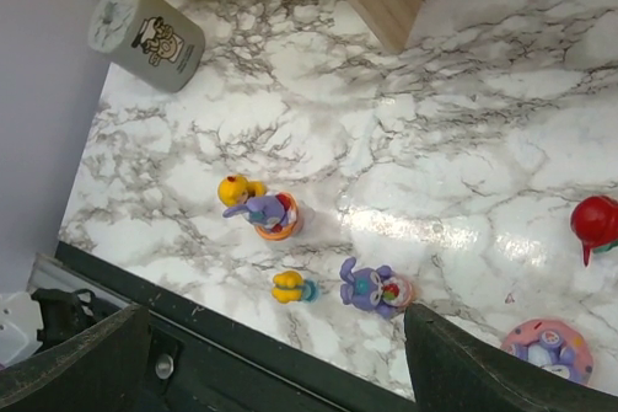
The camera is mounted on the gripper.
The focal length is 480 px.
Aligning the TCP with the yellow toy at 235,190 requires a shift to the left.
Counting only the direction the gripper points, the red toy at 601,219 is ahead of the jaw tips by 5.5 inches.
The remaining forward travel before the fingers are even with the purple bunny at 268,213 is 9.5 inches.
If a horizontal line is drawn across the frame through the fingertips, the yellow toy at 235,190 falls above it.
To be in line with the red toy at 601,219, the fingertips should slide 8.4 inches right.
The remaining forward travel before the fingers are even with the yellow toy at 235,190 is 11.8 inches.
